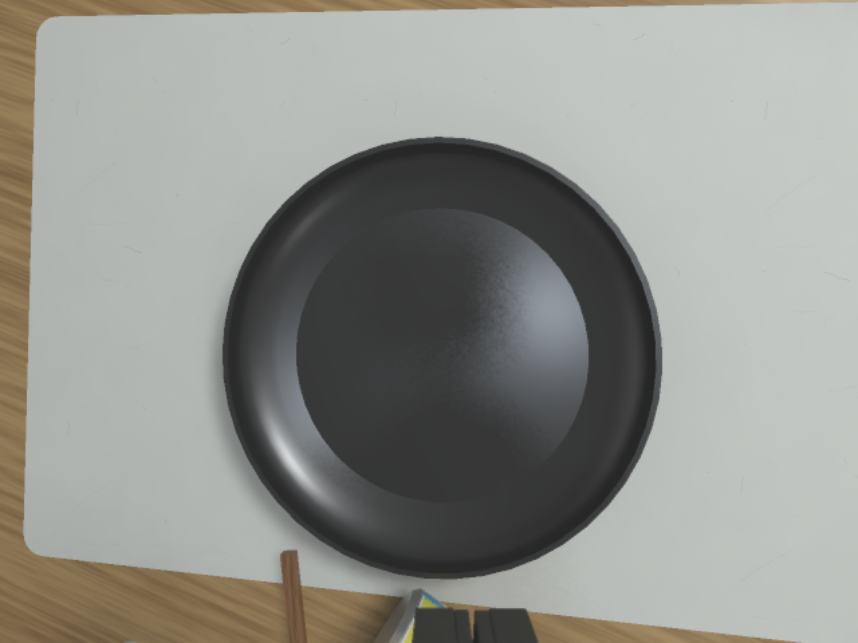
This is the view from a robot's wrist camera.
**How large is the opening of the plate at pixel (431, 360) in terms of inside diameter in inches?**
9.6

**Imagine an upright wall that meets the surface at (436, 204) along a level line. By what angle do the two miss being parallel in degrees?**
73

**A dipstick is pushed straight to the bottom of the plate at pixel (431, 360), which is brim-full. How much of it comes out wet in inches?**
1.1

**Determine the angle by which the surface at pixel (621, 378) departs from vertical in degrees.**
62

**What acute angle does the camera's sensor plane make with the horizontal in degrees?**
8

